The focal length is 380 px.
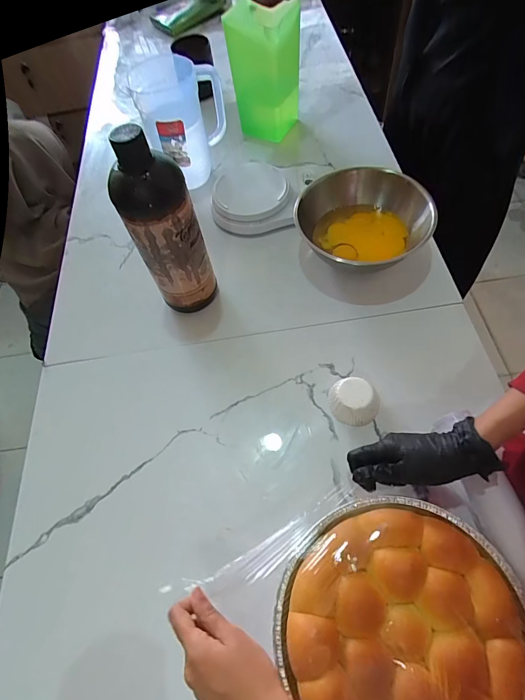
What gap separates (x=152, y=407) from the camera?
50.7 centimetres

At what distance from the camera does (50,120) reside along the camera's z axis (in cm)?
131.7

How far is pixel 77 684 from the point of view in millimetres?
355

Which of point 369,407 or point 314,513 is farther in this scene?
point 369,407

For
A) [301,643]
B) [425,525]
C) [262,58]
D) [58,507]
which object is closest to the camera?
[301,643]

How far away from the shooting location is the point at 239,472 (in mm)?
442

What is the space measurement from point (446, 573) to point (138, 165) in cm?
48.4

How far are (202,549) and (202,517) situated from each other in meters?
0.03

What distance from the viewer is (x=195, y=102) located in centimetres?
60.4

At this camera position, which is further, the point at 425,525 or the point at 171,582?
the point at 171,582

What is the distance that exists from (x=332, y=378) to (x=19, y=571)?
412 mm

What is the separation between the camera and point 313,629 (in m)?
0.33

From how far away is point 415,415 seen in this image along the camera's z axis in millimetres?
455

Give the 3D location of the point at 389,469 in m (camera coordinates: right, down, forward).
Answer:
(0.126, 0.118, 0.377)

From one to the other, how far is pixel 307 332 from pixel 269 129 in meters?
0.46

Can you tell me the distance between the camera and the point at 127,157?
14.50 inches

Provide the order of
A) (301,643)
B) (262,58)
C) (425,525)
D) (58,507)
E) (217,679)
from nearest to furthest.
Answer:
(217,679)
(301,643)
(425,525)
(58,507)
(262,58)

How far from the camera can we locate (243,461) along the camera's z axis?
448 millimetres

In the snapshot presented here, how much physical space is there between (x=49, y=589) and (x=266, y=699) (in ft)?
0.83

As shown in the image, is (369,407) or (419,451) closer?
(419,451)

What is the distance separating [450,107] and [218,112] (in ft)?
1.39

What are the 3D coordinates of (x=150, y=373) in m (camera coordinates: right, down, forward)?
(-0.153, 0.032, 0.519)

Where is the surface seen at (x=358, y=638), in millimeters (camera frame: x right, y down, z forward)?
(83, 249, 328)
